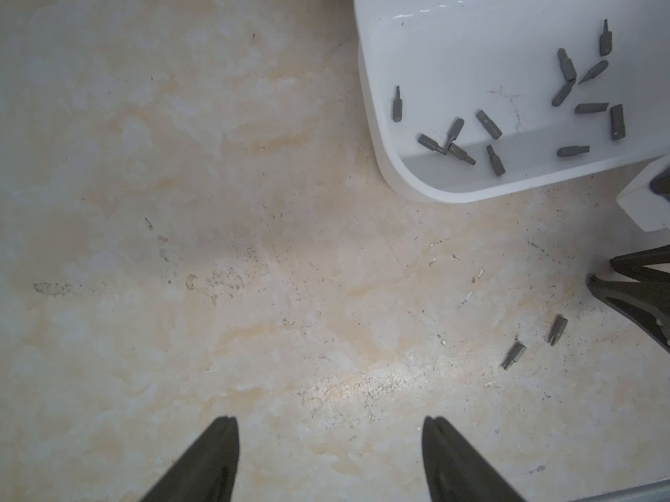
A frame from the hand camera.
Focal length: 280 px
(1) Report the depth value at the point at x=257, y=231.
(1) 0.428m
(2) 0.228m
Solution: 2
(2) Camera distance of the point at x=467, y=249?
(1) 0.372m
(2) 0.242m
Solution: 2
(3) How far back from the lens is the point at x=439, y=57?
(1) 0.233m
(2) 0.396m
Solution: 1
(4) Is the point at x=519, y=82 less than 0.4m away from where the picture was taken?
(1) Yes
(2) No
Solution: 1
